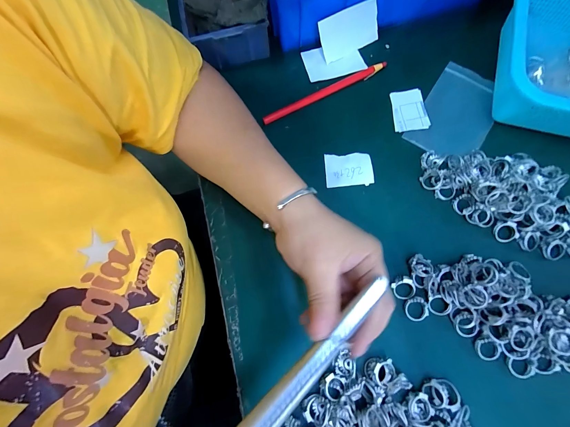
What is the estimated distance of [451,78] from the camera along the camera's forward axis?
0.319 meters

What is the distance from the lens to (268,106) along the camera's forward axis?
321 mm

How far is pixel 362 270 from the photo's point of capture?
196 millimetres

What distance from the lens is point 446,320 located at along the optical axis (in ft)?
0.844

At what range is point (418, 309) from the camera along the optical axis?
25.9cm

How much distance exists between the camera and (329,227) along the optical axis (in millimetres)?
204

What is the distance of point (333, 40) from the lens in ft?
1.058

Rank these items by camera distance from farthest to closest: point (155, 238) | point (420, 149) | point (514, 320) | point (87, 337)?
point (420, 149) → point (514, 320) → point (155, 238) → point (87, 337)

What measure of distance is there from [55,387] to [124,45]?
20.5 cm

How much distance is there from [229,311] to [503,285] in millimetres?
265

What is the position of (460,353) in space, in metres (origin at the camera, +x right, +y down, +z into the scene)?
(0.168, 0.134, 0.253)

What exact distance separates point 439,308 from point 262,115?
0.284 meters

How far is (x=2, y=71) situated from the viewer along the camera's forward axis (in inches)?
4.38

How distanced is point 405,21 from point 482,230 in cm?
27.9

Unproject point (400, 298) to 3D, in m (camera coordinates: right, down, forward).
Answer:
(0.117, 0.086, 0.265)

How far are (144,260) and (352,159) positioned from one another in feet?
0.761

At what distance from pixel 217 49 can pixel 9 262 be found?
29.0 centimetres

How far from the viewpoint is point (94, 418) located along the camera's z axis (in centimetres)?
17.1

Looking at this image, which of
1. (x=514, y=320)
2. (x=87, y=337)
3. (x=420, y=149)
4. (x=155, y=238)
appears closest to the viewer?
(x=87, y=337)

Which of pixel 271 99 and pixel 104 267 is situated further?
pixel 271 99

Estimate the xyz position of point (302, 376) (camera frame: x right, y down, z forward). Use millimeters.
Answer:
(12, 110, 179)

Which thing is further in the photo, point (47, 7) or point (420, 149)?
point (420, 149)

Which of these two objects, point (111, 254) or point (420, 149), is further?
point (420, 149)
